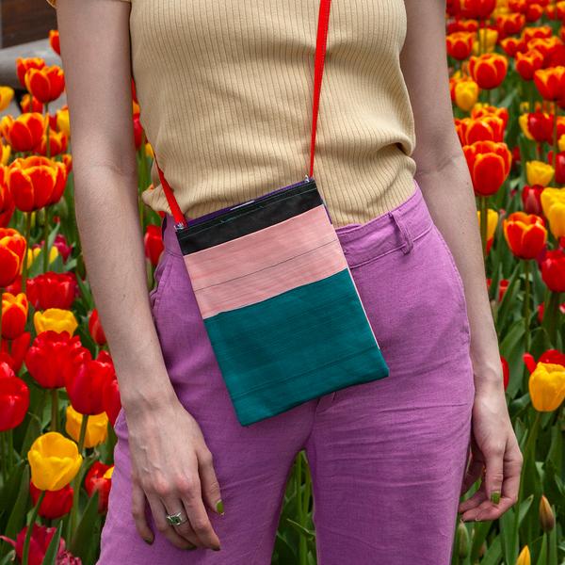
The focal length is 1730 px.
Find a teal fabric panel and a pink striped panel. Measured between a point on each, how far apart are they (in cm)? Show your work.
Teal fabric panel: pixel (295, 347), depth ≈ 176.3 cm
Pink striped panel: pixel (266, 262), depth ≈ 174.3 cm
Difference in the image plane ≈ 9.2 cm
Depth difference = 176.3 - 174.3 = 2.0 cm
Straight-line distance = √(difference in the image plane² + depth difference²) = √(9.2² + 2.0²) = 9.4 cm
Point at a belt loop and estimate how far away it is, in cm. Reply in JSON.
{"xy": [403, 232], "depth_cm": 179.5}
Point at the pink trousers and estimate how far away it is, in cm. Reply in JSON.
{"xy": [338, 431], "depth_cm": 179.1}
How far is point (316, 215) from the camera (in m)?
1.734
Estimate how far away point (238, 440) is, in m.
1.768
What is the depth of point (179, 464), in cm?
170.7
